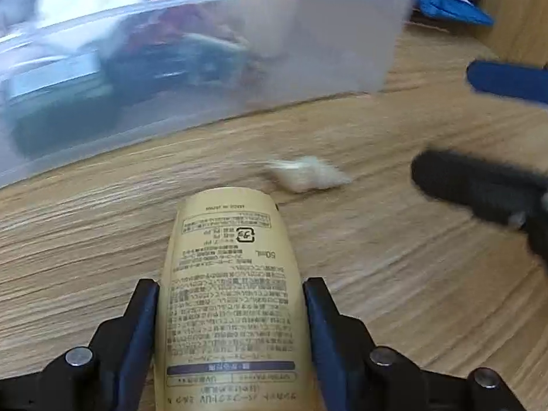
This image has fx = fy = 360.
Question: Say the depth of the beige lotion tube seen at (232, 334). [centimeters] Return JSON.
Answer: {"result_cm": 9.3}

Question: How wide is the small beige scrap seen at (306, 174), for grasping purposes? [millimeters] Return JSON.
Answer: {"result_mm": 17}

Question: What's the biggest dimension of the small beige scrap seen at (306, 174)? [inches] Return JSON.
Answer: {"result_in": 1.4}

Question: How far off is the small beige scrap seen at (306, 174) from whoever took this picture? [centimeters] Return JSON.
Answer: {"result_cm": 15.6}

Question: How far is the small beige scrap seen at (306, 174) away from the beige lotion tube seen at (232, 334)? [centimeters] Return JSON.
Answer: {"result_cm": 8.6}

